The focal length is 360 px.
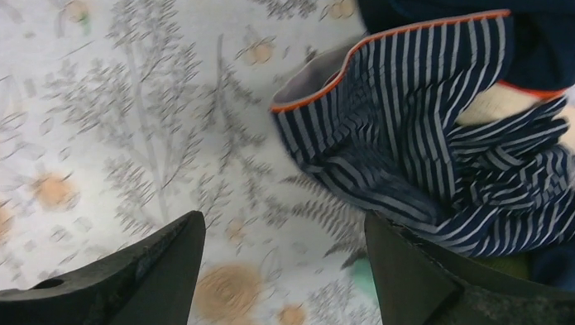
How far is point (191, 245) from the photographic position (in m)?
0.13

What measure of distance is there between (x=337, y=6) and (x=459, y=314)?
0.19 metres

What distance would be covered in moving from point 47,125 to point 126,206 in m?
0.06

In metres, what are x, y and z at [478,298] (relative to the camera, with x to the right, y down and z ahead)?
(0.033, 0.024, 0.061)

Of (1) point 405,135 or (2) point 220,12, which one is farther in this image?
(1) point 405,135

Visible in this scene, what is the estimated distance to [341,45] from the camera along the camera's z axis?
0.22m

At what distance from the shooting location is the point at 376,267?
13.2 cm

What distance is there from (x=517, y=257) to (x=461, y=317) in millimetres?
198

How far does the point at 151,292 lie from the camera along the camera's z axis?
3.60 inches

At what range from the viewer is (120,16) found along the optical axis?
0.18 meters

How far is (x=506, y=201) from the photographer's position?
227 mm

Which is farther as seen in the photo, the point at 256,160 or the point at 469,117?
the point at 469,117

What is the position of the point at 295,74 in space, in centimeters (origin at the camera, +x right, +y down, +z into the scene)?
(0.5, -5.2, 21.6)

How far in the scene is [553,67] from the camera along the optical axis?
212mm

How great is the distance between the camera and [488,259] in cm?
21.6

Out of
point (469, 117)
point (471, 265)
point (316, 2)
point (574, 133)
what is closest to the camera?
point (471, 265)

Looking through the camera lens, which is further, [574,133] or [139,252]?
[574,133]

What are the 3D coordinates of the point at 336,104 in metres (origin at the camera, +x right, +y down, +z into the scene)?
(0.024, -0.028, 0.178)

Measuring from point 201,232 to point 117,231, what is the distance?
0.08m

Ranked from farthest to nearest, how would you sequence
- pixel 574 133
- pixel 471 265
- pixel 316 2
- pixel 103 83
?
pixel 574 133 > pixel 316 2 > pixel 103 83 > pixel 471 265

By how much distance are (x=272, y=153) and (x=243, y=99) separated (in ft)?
0.12

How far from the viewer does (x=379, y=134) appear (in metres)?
0.23

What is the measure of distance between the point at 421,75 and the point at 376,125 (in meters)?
0.04
